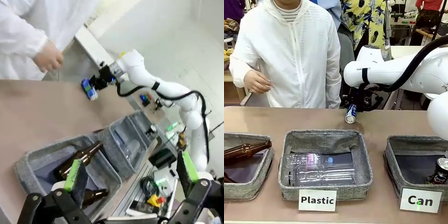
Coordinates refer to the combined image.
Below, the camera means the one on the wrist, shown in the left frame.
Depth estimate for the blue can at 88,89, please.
92.7 centimeters
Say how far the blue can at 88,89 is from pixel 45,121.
40.1 centimeters
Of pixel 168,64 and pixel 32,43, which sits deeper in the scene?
Pixel 168,64
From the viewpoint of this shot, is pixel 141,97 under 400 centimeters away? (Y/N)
Y
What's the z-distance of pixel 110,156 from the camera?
62.6 centimeters
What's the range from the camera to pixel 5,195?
30.6 centimeters
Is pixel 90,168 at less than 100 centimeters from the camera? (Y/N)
Y
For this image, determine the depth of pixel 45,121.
57.5 centimeters
